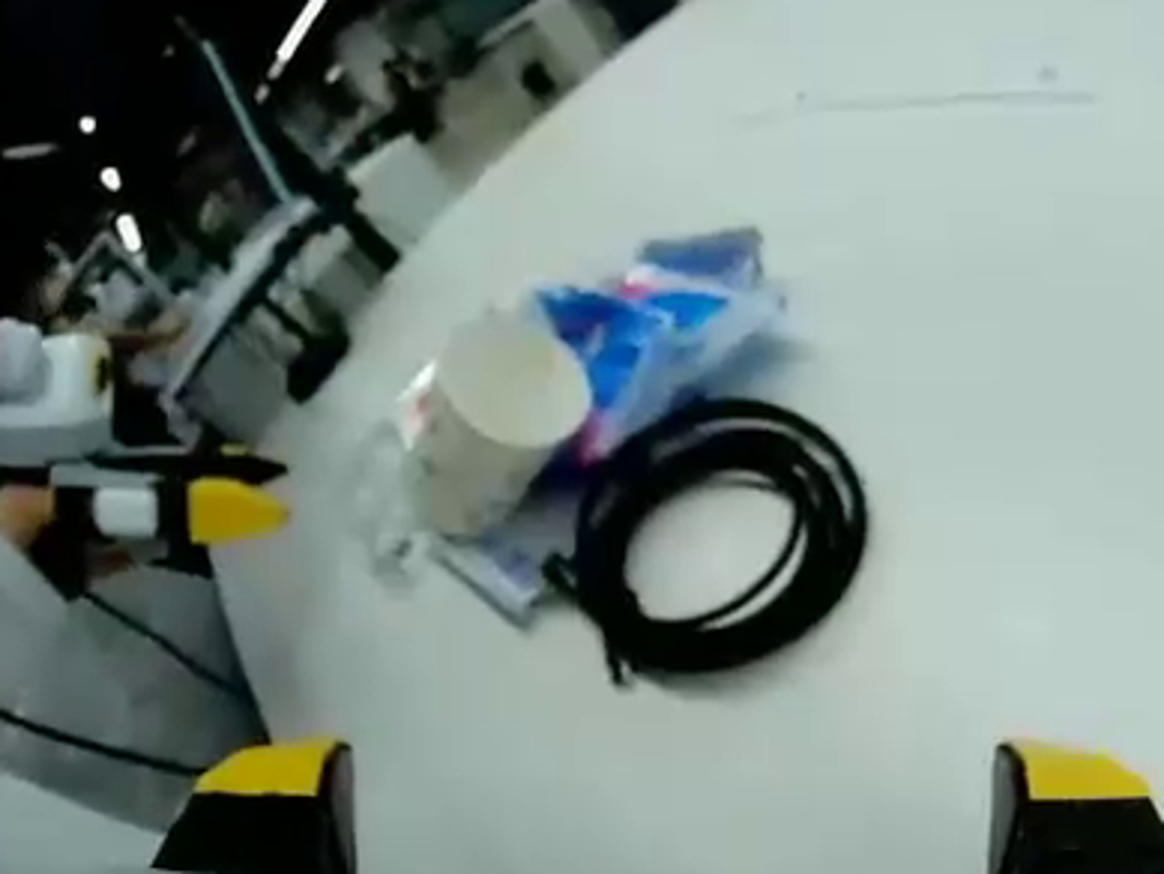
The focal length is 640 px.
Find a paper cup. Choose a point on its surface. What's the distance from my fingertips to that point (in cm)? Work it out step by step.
Where the fingertips would meet: pixel (708, 726), depth ≈ 12.8 cm
Paper cup: pixel (507, 402), depth ≈ 23.7 cm
Ahead = object depth - fingertip depth = 23.7 - 12.8 = 10.9 cm
Right of the fingertips ≈ -6.8 cm
Down from the fingertips ≈ -8.0 cm
Straight-line distance = √(ahead² + right² + down²) = √(10.9² + (-6.8)² + (-8.0)²) = 15.1 cm
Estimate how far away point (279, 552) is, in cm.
45.3
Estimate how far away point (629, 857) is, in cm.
18.1
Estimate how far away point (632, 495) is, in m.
0.26
